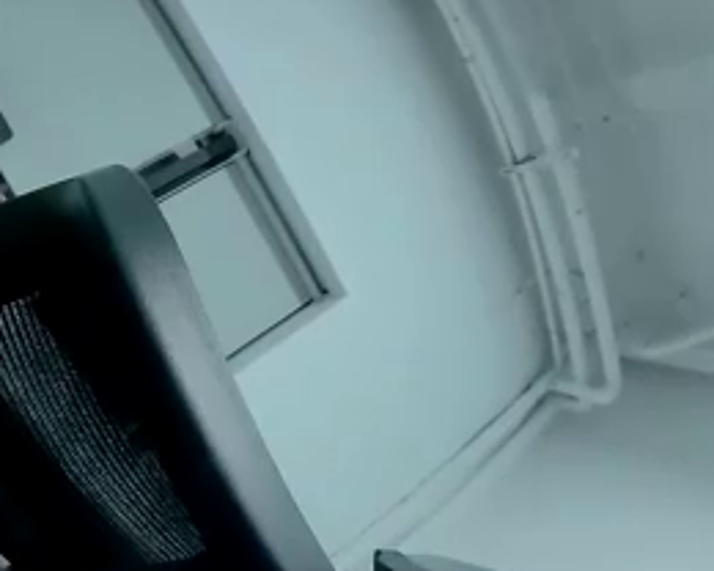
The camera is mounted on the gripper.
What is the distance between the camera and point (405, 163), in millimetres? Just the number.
1904
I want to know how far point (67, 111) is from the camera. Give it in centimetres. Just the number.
131.2
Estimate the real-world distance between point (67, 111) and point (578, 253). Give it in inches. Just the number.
89.2
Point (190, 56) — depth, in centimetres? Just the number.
154.8
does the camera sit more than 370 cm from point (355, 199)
No.
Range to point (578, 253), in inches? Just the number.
76.0
